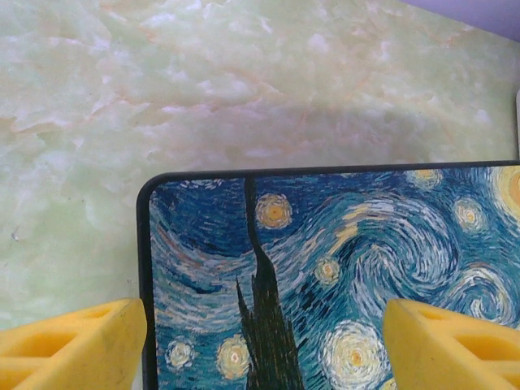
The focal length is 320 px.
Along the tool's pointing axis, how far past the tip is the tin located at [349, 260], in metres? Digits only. 0.048
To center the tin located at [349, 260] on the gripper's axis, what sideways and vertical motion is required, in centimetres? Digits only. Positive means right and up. (4.0, -2.8)
